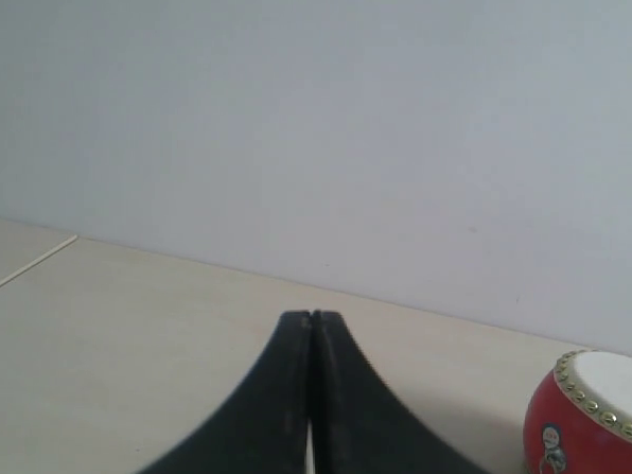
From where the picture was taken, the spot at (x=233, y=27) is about 535mm away.
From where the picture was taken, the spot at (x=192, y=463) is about 63mm away.
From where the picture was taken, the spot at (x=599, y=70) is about 506mm away.
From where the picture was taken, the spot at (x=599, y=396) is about 348mm away.
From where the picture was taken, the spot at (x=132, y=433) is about 391mm away.
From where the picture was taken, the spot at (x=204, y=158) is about 606mm away.
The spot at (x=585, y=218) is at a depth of 574mm.
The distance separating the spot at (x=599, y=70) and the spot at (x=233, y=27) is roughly 366mm.
